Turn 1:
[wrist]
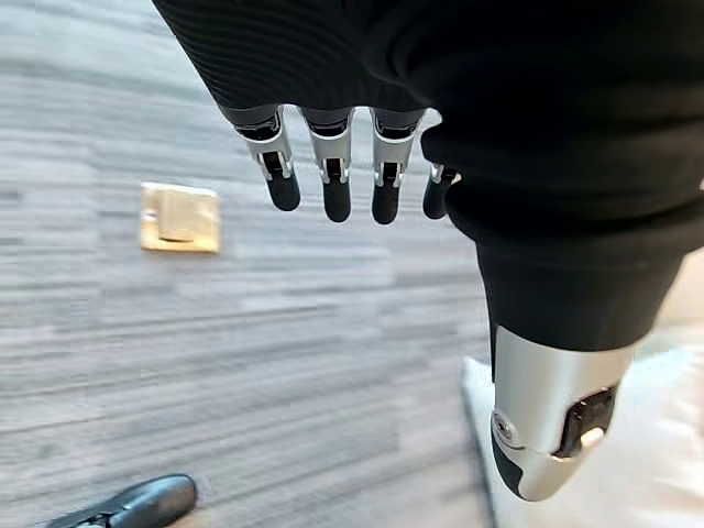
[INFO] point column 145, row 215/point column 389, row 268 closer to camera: point column 145, row 215
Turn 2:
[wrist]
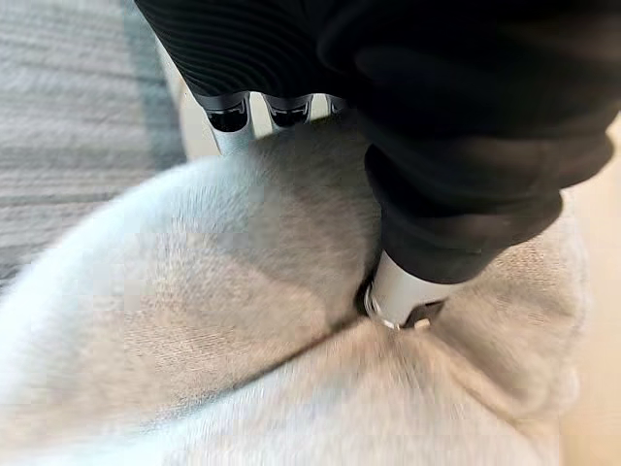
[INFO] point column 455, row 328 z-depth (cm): 10
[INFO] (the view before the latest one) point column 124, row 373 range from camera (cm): 50
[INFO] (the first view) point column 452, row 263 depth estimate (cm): 82
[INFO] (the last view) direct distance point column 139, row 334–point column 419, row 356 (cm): 8
